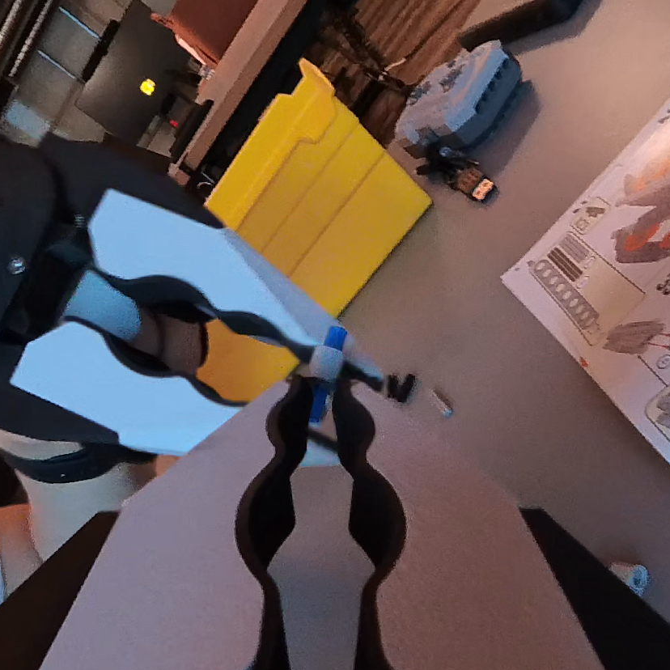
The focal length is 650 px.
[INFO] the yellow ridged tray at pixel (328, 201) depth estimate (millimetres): 459
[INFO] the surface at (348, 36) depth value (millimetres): 3072
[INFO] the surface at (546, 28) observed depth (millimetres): 487
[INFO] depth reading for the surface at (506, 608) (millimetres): 75
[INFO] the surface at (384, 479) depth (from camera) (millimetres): 98
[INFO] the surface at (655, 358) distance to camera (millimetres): 208
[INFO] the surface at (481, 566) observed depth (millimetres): 81
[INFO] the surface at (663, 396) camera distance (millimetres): 196
